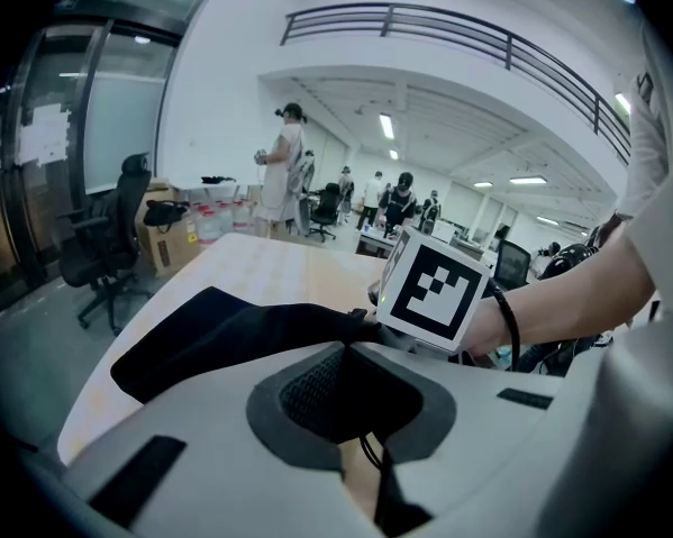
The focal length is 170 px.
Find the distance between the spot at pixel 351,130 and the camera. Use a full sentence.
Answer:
The spot at pixel 351,130 appears at a camera distance of 416.2 cm.
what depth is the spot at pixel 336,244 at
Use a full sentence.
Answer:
The estimated depth of the spot at pixel 336,244 from the camera is 332.7 cm.
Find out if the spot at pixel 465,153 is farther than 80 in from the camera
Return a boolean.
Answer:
True
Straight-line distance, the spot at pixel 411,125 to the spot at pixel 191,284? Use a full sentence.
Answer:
The direct distance between the spot at pixel 411,125 and the spot at pixel 191,284 works out to 429.6 cm.
